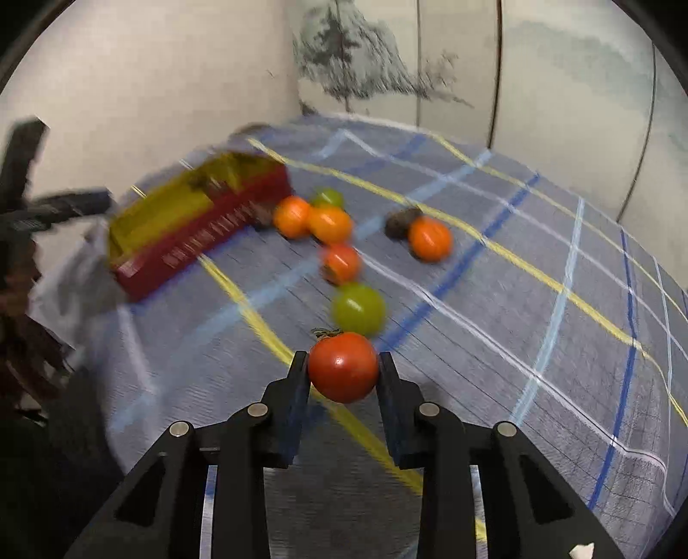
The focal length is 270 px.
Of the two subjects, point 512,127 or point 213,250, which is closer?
point 213,250

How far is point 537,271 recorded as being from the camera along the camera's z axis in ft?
0.69

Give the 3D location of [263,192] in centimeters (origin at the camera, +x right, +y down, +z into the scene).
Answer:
(-9.0, -11.2, 27.6)

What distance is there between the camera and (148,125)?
1.05 metres

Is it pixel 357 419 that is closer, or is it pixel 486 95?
pixel 357 419

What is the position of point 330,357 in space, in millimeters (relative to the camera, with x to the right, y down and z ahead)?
(-5, 26, 103)

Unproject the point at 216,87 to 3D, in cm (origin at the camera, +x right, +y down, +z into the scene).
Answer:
(-80.9, -131.3, 118.0)

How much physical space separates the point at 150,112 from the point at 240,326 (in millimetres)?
1771

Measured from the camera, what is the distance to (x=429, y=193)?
0.31 meters

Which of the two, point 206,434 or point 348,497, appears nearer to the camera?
point 206,434

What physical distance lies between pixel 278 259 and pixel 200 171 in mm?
259

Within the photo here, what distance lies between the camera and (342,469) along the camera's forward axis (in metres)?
0.12

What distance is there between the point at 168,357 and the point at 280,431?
0.525 ft

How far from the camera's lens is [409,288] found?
0.21 metres

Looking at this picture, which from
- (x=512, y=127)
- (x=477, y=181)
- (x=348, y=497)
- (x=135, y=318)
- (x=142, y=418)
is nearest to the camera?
(x=348, y=497)

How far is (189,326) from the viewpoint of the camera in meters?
0.19

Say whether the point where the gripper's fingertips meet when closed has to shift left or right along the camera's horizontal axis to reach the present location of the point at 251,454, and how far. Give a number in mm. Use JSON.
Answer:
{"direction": "left", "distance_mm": 25}

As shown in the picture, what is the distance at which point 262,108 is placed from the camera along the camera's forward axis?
1.46m

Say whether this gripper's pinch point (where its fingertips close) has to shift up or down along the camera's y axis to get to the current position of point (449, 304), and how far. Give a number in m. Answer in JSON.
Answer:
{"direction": "up", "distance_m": 0.027}

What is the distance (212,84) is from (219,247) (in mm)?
1700

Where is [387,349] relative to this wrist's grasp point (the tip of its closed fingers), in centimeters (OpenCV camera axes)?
(2.9, 0.2, 4.4)

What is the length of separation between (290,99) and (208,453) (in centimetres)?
209.2

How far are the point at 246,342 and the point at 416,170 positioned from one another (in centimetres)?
33.7

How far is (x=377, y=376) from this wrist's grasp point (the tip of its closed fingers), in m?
0.03

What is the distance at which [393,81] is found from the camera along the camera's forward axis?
96.4cm

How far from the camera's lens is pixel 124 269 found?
189 mm

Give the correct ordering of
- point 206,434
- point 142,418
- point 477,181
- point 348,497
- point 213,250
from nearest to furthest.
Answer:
1. point 206,434
2. point 348,497
3. point 142,418
4. point 213,250
5. point 477,181
